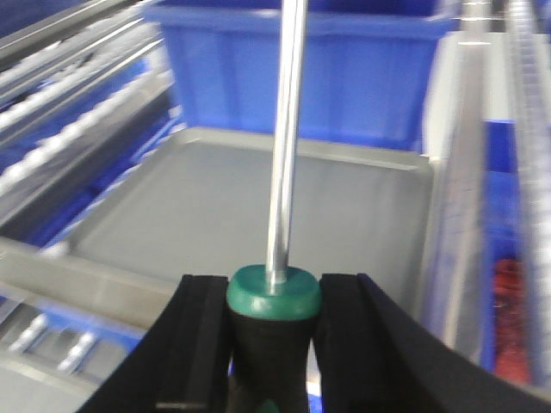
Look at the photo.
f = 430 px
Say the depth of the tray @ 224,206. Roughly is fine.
48 cm.
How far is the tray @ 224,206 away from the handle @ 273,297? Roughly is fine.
38 cm.
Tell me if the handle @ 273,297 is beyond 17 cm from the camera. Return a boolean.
False
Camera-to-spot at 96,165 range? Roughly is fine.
59 cm.
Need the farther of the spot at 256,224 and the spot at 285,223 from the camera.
The spot at 256,224.
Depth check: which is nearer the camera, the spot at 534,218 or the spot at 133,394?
The spot at 133,394.
